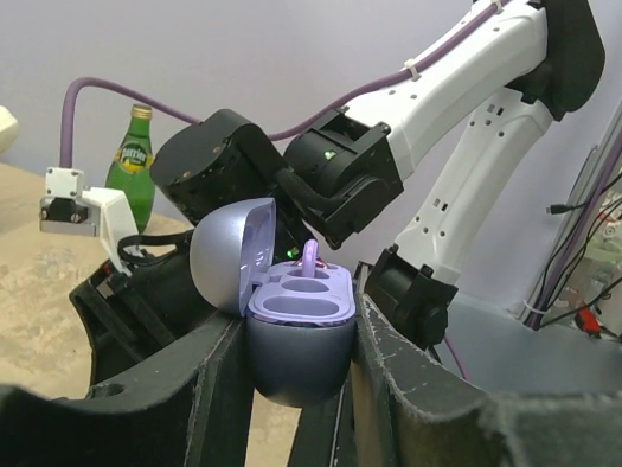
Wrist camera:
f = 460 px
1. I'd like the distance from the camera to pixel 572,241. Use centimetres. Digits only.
70.5
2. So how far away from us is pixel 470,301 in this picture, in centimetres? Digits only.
77.9
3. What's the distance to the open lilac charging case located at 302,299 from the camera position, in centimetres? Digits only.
11.6
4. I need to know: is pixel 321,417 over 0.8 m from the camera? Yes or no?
No
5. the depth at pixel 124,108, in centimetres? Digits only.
78.7
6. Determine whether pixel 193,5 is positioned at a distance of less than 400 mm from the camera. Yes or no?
No
